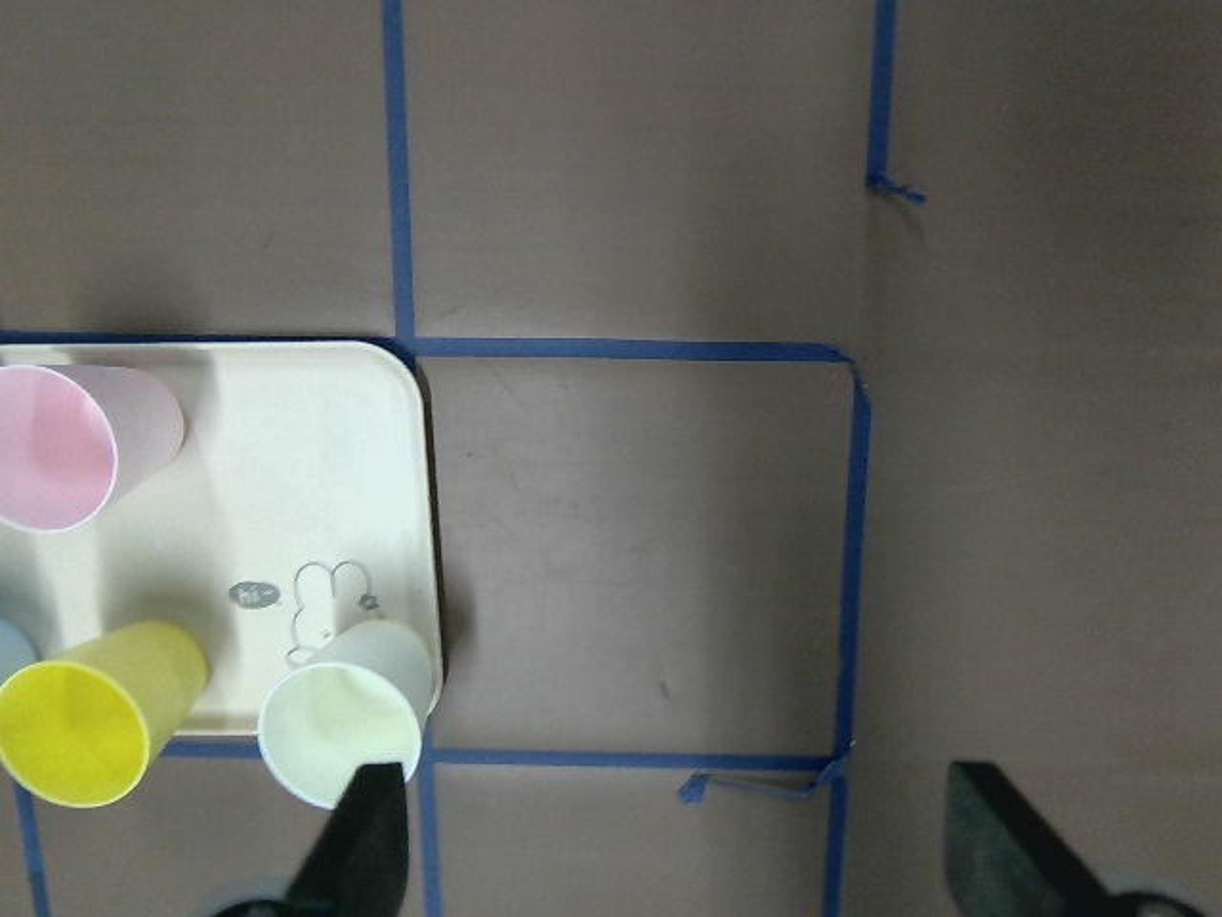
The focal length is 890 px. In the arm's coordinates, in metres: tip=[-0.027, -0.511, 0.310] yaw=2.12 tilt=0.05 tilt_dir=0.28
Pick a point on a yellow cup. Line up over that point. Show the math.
Yellow cup: at (96, 711)
Spot straight below the gripper: (650, 473)
Error right in the image ≈ -0.300 m
Error up in the image ≈ -0.121 m
Image right, in the arm's axes = (cos(yaw), sin(yaw)) = (cos(2.12), sin(2.12)) = (-0.522, 0.853)
Image up, in the arm's axes = (-sin(yaw), cos(yaw)) = (-0.853, -0.522)
Move = error right × image right + error up × image up = -0.300 × (-0.522, 0.853) + (-0.121) × (-0.853, -0.522) = (0.260, -0.193) m
Goal = tip + move = (-0.027, -0.511) + (0.260, -0.193) = (0.233, -0.704) m
Distance to move = √(0.260² + (-0.193)²) = 0.324 m
Lined up before moving (within 0.02 m)? 0.324 ≥ 0.02, so no
